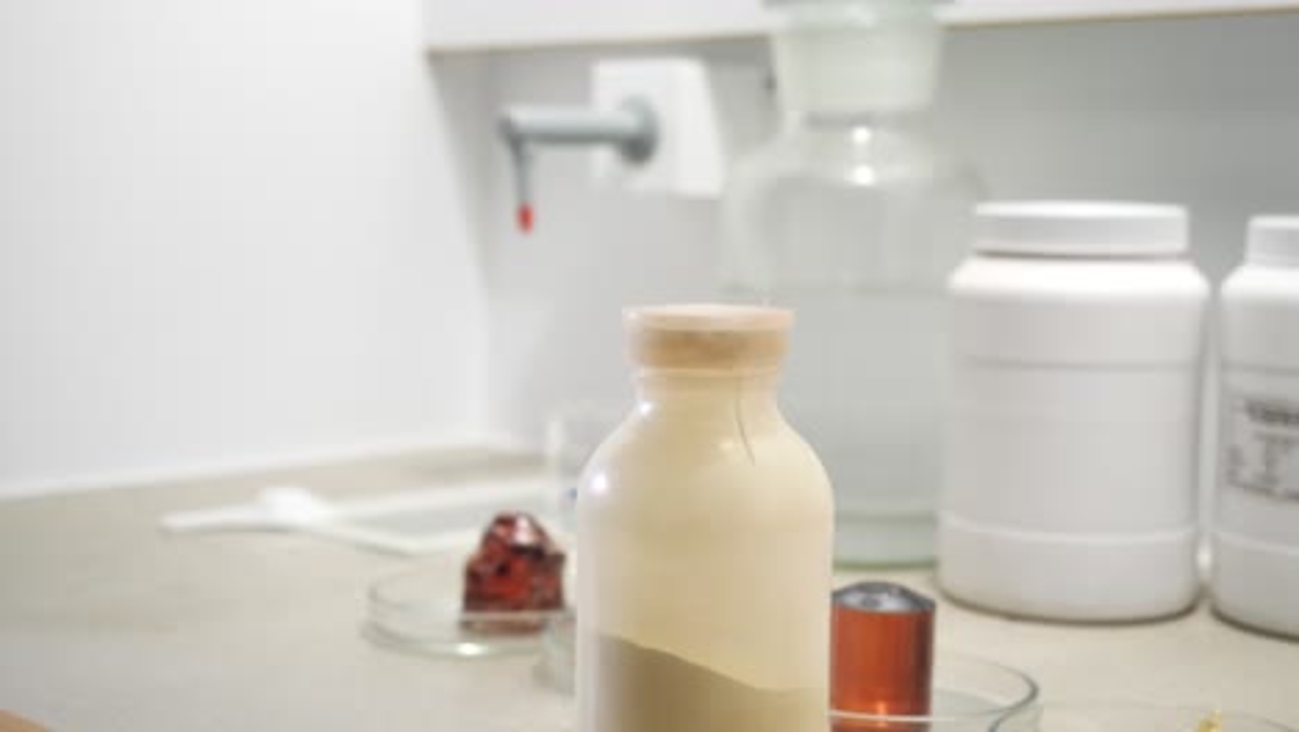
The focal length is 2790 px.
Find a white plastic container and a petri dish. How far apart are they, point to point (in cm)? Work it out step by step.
White plastic container: at (1072, 414), depth ≈ 123.2 cm
Petri dish: at (445, 619), depth ≈ 121.3 cm
Gap across the image ≈ 29.0 cm
Depth gap = 123.2 − 121.3 = 1.9 cm
Straight-line distance = √(gap across the image² + depth gap²) = √(29.0² + 1.9²) = 29.1 cm
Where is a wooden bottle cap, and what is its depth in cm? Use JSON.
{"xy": [709, 336], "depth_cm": 91.9}
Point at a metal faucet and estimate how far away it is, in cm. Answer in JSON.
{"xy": [573, 134], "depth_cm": 152.6}
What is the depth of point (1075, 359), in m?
1.23
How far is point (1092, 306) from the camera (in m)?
1.22
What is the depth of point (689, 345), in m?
0.92
